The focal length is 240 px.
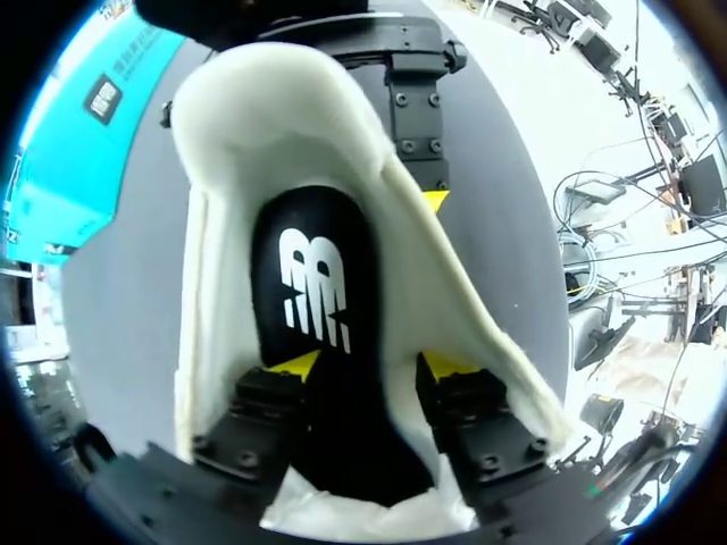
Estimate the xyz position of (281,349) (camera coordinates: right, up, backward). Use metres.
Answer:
(-0.041, -0.038, -0.102)

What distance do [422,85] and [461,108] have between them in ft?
0.381

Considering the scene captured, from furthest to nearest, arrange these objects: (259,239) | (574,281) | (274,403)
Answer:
(574,281), (259,239), (274,403)

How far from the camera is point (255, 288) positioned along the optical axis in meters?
0.101

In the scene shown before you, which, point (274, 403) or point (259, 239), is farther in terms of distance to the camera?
point (259, 239)

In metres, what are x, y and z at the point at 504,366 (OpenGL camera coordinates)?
(0.047, -0.034, -0.068)

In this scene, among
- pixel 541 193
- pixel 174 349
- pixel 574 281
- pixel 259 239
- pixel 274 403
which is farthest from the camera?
pixel 574 281

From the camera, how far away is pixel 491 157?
15.4 centimetres

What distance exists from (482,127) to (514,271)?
119 millimetres

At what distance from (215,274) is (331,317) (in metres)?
0.054

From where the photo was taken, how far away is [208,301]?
0.216ft

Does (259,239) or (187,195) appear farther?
(187,195)

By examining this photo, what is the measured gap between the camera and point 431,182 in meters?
0.092

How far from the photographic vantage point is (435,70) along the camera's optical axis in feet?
0.218

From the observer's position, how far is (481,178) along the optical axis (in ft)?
0.498

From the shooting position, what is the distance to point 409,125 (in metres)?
0.084

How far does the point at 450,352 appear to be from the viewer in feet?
0.282

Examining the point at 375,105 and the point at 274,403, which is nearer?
the point at 274,403

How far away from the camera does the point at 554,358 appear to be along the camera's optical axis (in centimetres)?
14.4

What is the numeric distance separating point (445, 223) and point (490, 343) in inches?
3.73

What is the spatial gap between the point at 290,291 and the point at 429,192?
74 mm

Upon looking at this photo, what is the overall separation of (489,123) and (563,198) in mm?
737

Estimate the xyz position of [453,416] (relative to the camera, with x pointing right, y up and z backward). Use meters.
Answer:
(0.027, -0.046, -0.061)
